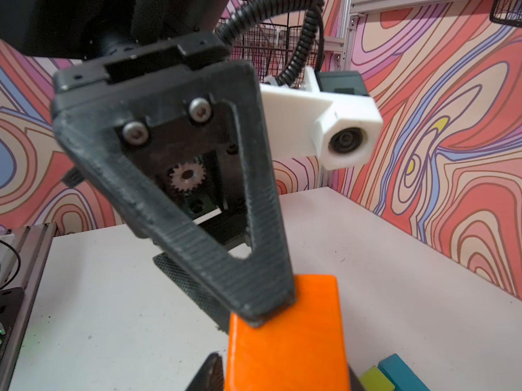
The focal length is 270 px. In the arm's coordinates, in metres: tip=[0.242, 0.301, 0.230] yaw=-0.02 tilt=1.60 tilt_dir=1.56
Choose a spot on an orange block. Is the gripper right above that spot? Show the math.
Orange block: pixel (286, 343)
Going straight down, the gripper lands at: (279, 366)
Error right in the picture ≈ 0.000 m
Error up in the picture ≈ -0.011 m, ignoring height (the point only appears above the landing spot because of the viewpoint)
Picture right, in the arm's axes = (cos(yaw), sin(yaw)) = (cos(-0.02), sin(-0.02)) = (1.000, -0.020)
Picture up, in the arm's axes = (-sin(yaw), cos(yaw)) = (0.020, 1.000)
Move = error right × picture right + error up × picture up = 0.000 × (1.000, -0.020) + (-0.011) × (0.020, 1.000) = (0.000, -0.011) m
Target = tip + move = (0.242, 0.301) + (0.000, -0.011) = (0.242, 0.290) m
Length of the move = √(0.000² + (-0.011)²) = 0.011 m
Lined up (within 0.02 m)? 0.011 < 0.02, so yes
